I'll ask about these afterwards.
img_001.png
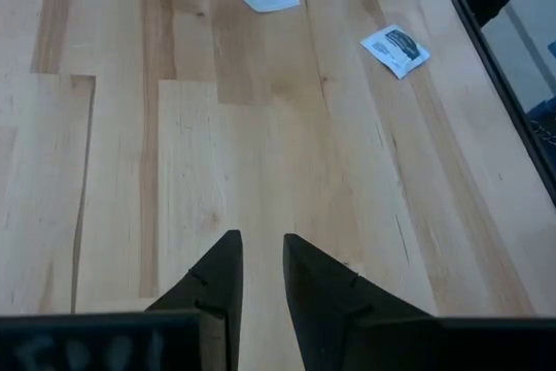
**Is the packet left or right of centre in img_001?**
right

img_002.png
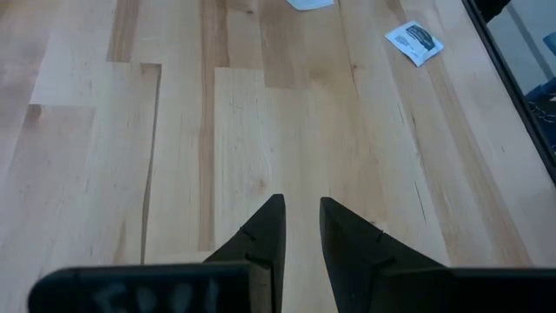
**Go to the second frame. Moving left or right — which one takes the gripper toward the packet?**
right

